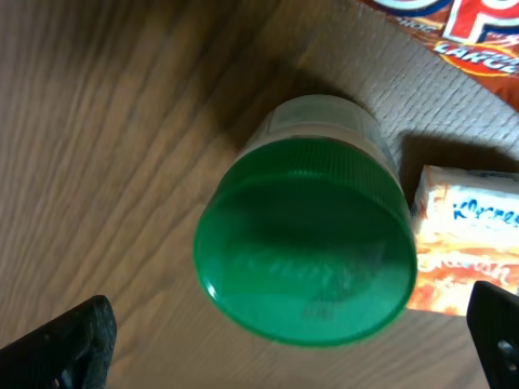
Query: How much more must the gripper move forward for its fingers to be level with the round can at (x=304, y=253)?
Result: 0.4 in
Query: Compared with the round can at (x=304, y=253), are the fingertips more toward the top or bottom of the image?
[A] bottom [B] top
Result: A
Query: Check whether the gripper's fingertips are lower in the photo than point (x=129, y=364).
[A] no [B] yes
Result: A
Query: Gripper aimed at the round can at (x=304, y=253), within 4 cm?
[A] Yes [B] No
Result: A
